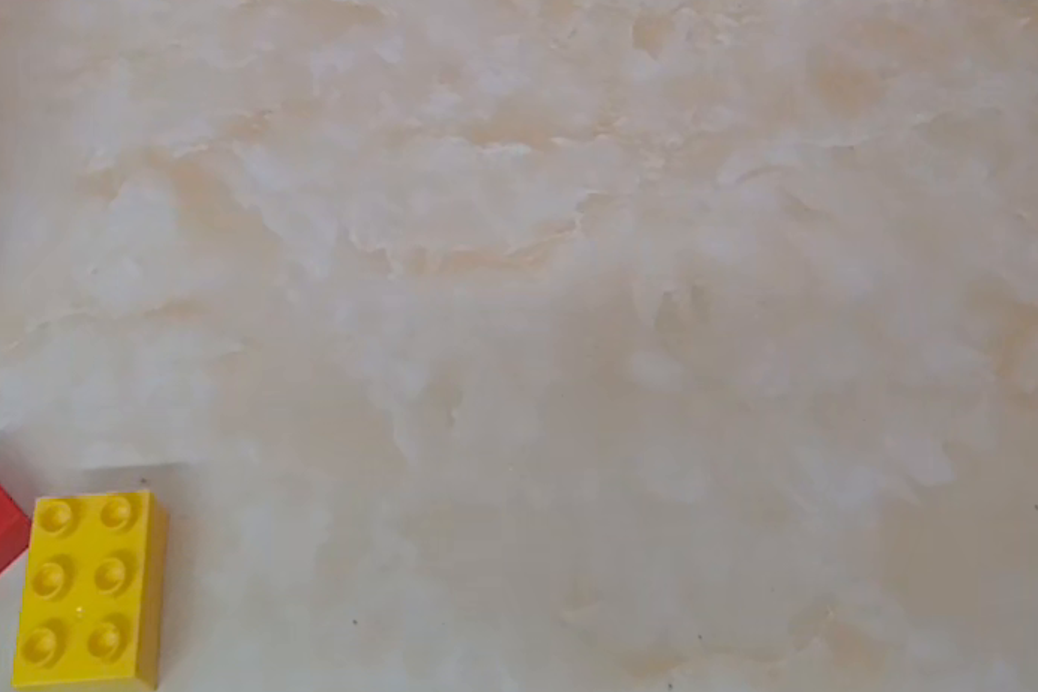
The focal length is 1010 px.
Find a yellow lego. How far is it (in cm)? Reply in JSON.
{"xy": [89, 619], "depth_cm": 26.5}
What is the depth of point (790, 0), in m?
0.40
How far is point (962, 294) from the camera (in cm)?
33.6
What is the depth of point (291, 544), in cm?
29.4
